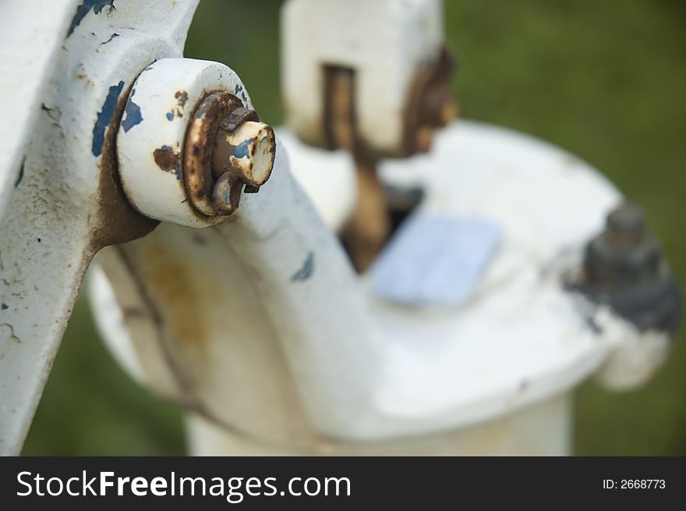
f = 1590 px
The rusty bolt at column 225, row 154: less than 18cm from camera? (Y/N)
N

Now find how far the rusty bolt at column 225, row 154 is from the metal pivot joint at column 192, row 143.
1.1cm

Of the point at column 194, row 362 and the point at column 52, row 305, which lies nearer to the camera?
the point at column 52, row 305

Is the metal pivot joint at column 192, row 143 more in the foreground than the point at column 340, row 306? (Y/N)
Y

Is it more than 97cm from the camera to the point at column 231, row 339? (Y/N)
N

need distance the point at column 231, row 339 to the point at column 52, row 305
15.6cm

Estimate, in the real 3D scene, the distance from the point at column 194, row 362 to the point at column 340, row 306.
7.2cm

